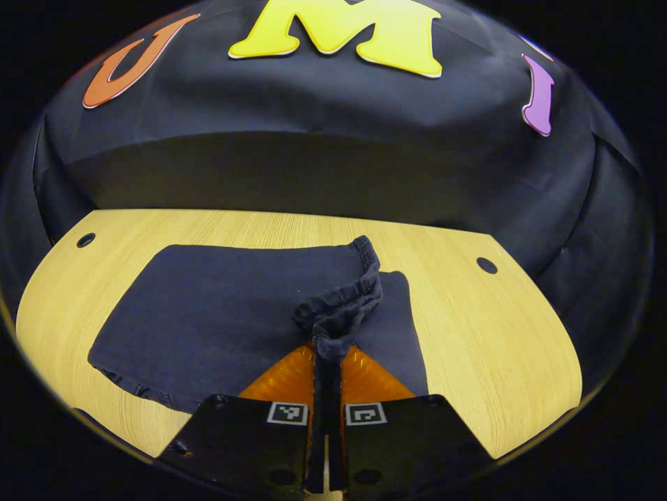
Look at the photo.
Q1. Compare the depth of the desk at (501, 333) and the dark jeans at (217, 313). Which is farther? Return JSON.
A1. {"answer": "desk"}

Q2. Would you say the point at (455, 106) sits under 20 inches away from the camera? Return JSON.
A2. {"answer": true}

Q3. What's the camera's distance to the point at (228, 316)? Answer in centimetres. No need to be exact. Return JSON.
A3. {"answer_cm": 20}

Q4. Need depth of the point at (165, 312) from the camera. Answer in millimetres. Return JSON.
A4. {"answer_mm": 185}

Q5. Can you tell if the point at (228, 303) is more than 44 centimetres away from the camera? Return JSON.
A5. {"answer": false}

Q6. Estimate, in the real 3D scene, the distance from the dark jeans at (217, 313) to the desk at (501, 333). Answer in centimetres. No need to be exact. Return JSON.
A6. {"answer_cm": 37}

